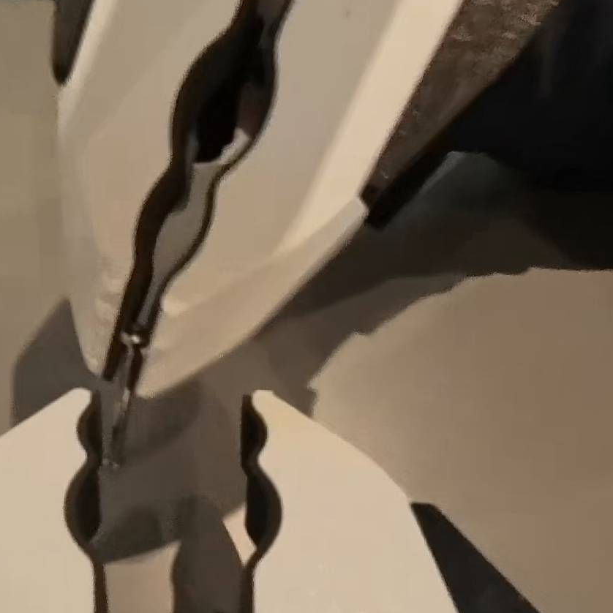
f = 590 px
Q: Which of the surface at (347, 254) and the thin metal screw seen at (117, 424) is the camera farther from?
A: the surface at (347, 254)
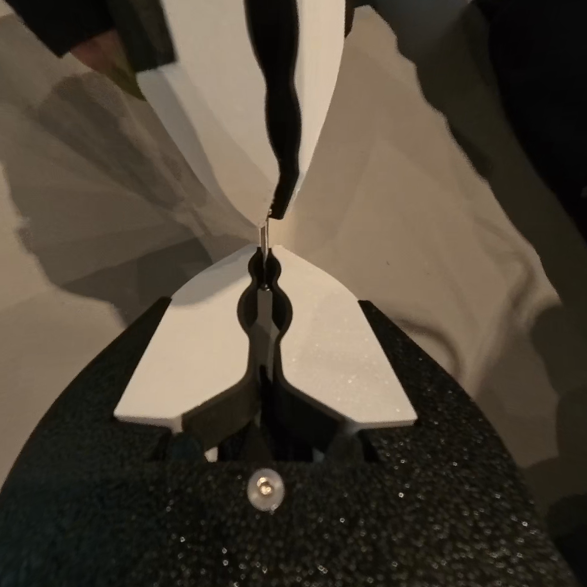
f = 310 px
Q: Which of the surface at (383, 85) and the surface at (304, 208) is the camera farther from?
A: the surface at (383, 85)
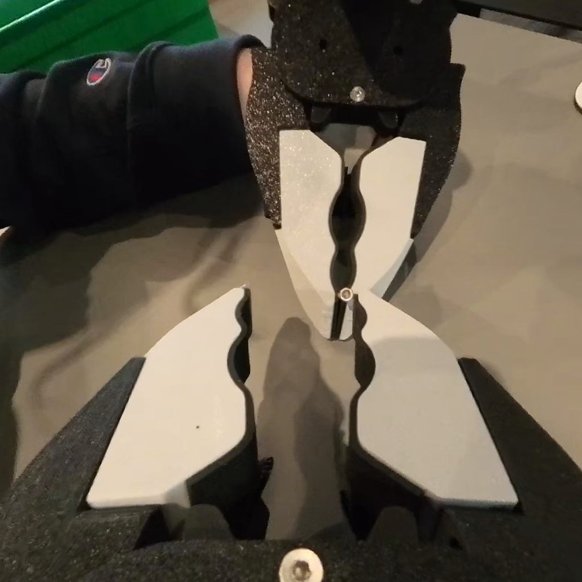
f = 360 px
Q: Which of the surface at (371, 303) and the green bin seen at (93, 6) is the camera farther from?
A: the green bin seen at (93, 6)
